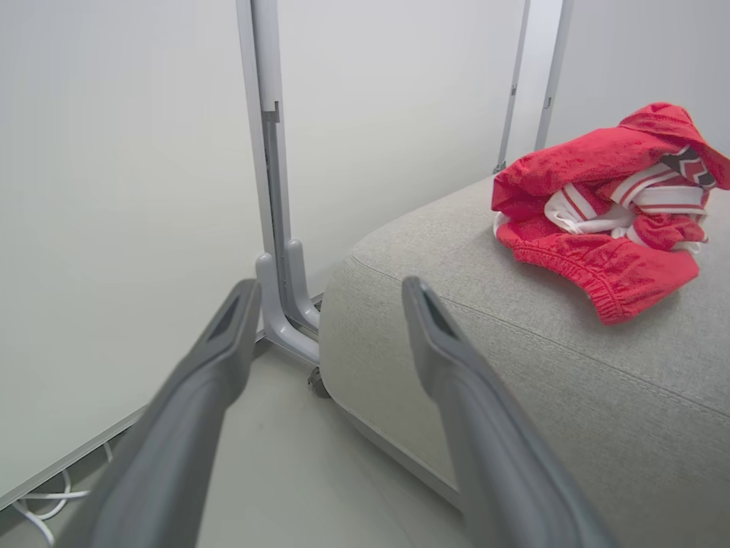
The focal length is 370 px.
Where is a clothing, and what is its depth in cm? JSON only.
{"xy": [601, 250], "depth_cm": 31.5}
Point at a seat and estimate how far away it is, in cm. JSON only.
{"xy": [616, 427], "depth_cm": 28.0}
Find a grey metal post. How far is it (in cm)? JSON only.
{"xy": [274, 189], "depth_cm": 68.2}
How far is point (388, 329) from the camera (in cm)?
42.2
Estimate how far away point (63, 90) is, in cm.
39.9
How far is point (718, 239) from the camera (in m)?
0.409
